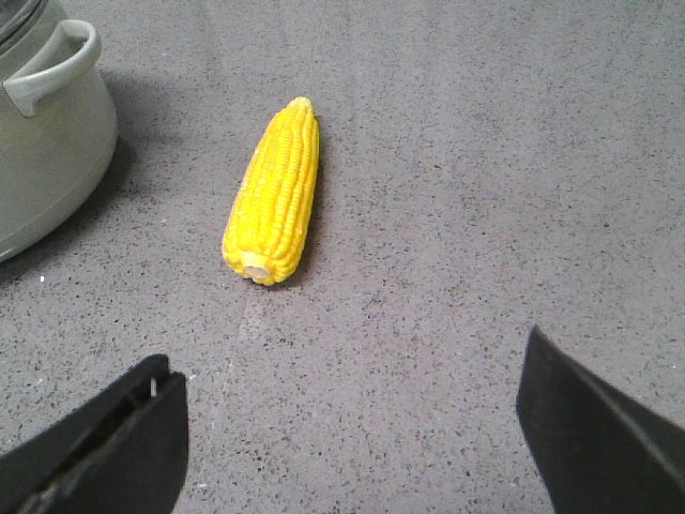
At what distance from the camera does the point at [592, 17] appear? 21.4in
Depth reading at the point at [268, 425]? 11.4in
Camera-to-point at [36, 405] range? 12.1in
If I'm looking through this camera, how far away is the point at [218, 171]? 16.9in
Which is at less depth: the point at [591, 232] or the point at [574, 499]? The point at [574, 499]
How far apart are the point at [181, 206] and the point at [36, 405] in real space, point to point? 6.5in
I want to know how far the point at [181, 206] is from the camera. 15.9in
